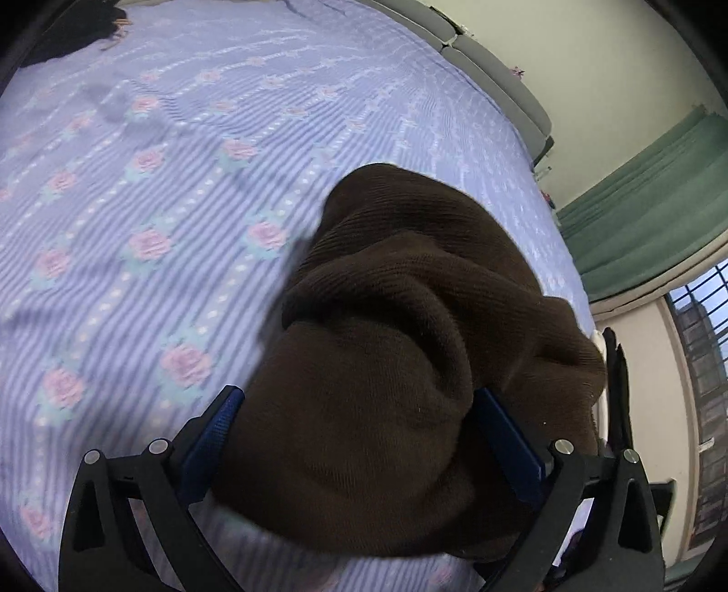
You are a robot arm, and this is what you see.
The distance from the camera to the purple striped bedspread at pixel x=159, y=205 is 11.4 cm.
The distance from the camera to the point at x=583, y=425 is 8.5 cm.
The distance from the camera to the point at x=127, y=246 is 9.9 cm.
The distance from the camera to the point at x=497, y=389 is 9.5 cm.
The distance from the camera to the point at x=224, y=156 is 14.5 cm.
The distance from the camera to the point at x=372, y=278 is 8.3 cm.
